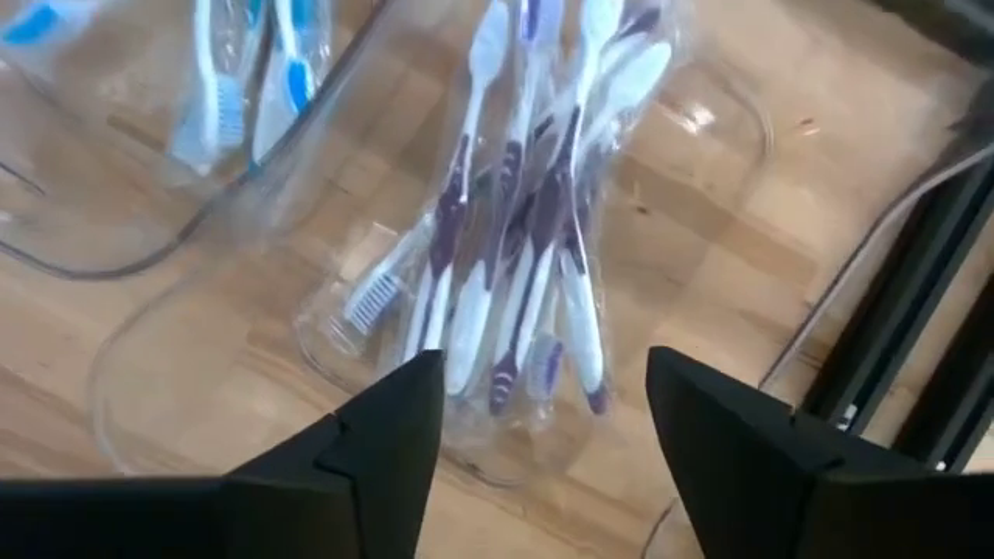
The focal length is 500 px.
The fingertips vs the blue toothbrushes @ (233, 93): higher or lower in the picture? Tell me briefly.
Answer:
The fingertips are lower in the picture.
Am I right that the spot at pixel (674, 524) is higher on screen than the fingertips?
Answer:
No.
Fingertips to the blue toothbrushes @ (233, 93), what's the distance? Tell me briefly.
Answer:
Straight-line range from the fingertips to the blue toothbrushes @ (233, 93): 17 cm.
